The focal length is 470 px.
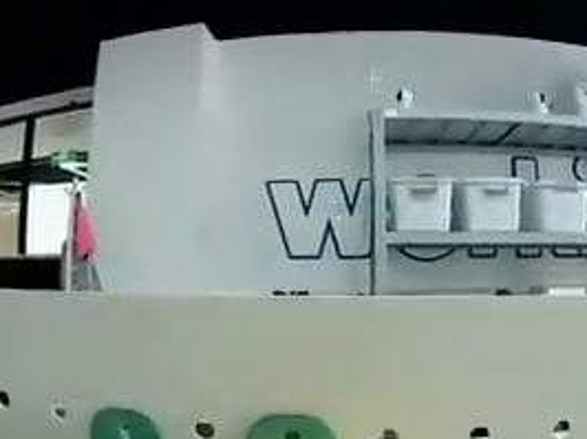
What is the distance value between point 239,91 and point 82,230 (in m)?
1.233

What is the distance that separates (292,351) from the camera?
0.388ft

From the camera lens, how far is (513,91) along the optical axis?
8.214ft

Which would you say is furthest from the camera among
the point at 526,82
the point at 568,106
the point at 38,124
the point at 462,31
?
the point at 38,124

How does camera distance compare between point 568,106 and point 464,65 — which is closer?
point 568,106

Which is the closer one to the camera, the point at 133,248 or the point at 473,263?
the point at 473,263

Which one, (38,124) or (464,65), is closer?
(464,65)

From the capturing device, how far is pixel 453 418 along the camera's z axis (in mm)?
111

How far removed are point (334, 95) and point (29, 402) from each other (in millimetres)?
2664

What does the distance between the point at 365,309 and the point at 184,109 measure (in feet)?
8.683

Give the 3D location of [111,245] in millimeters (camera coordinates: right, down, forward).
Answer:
(-1051, 140, 2560)

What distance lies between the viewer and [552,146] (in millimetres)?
2413

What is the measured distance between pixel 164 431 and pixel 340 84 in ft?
8.837

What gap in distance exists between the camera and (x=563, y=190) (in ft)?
6.423

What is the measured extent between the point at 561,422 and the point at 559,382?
12mm

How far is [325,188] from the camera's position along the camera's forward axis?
2596mm

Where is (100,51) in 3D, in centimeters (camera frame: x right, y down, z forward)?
(-124.8, -112.6, 274.7)

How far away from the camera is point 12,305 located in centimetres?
13.1

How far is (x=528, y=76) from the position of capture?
2500 millimetres

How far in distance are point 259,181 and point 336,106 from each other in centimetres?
62.2

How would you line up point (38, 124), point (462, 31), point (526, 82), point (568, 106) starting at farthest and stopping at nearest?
point (38, 124) → point (462, 31) → point (526, 82) → point (568, 106)

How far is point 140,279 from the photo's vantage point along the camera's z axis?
252.0 centimetres

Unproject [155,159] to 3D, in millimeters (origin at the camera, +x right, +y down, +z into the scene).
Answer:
(-783, -350, 2581)
